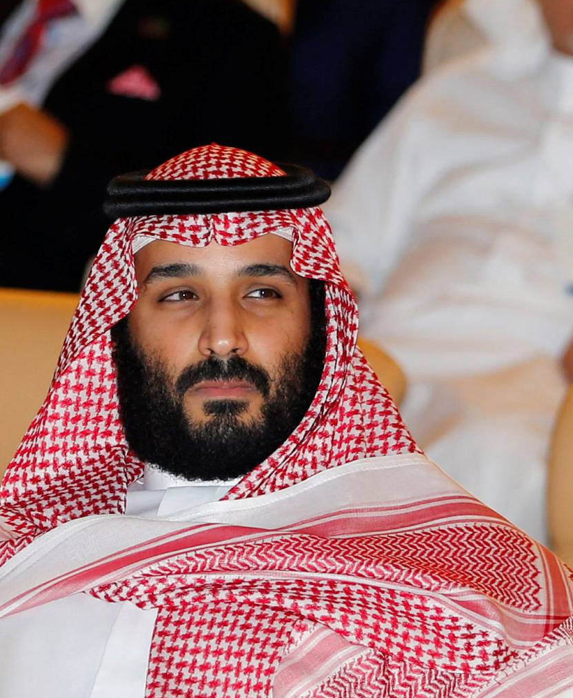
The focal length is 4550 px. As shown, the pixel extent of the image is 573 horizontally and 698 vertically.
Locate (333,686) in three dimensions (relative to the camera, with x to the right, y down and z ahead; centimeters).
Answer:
(4, 31, 424)

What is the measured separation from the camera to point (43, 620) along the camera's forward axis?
4.53m

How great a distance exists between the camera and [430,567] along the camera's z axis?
435cm

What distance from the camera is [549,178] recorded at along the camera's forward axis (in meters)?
8.30

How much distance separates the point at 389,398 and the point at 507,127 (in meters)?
3.59

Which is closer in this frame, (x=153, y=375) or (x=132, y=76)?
(x=153, y=375)

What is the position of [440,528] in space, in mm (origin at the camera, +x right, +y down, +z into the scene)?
(153, 178, 4511)

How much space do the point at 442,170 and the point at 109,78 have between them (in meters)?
0.70

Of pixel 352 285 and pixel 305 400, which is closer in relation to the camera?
pixel 305 400

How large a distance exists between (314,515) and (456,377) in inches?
124

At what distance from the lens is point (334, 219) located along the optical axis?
27.8ft

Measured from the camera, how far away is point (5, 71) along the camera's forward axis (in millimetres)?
8514

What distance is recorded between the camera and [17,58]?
336 inches

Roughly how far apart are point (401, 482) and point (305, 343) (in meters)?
0.31

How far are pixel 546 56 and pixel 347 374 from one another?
380cm

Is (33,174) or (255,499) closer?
(255,499)

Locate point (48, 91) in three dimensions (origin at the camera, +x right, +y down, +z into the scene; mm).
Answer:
(-429, -465, 8223)

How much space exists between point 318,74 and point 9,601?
198 inches

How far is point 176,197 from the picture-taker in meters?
4.78

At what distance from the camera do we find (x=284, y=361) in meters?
4.85

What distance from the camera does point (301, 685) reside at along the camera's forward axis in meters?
4.24
